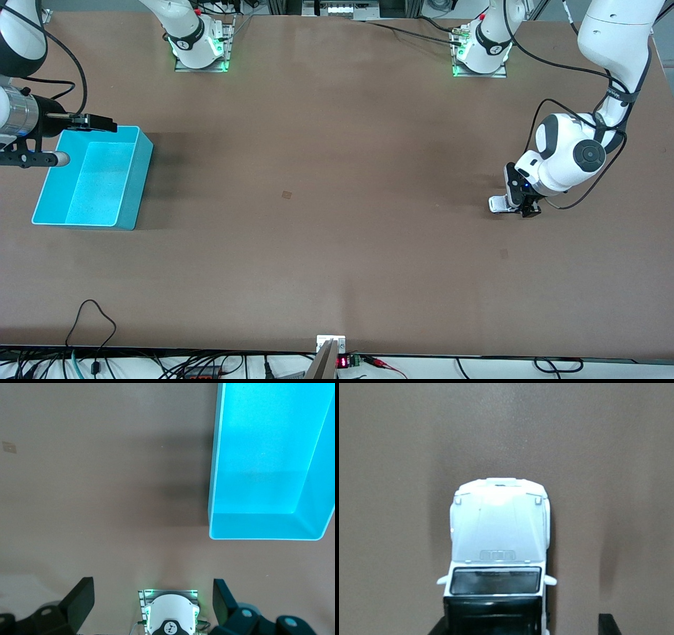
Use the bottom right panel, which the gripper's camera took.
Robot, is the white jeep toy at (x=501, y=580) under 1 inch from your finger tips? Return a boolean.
False
